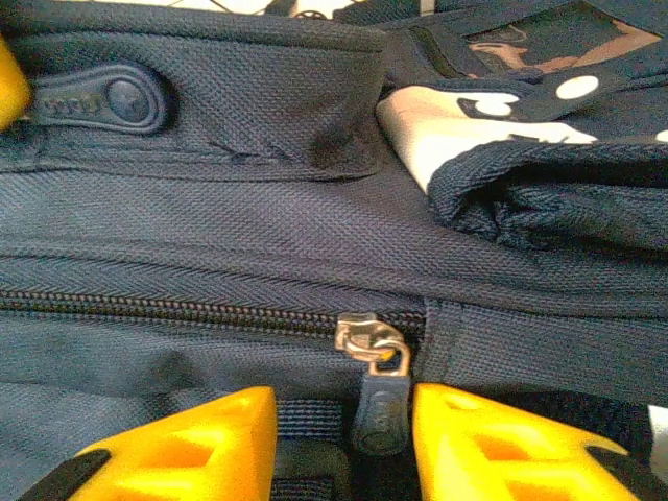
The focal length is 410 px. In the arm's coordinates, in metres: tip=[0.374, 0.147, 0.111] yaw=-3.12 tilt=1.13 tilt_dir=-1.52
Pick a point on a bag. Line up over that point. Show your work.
Bag: at (210, 244)
Where the gripper would land: (342, 407)
Offset right in the picture ≈ -0.025 m
Offset up in the picture ≈ 0.025 m
Picture right, in the arm's axes = (cos(yaw), sin(yaw)) = (cos(-3.12), sin(-3.12)) = (-1.000, -0.022)
Picture up, in the arm's axes = (-sin(yaw), cos(yaw)) = (0.022, -1.000)
Move = offset right × picture right + offset up × picture up = -0.025 × (-1.000, -0.022) + 0.025 × (0.022, -1.000) = (0.026, -0.024) m
Target = tip + move = (0.374, 0.147) + (0.026, -0.024) = (0.400, 0.123) m
Distance to move = √(0.026² + (-0.024)²) = 0.035 m
Already lined up (within 0.02 m)? 0.035 ≥ 0.02, so no
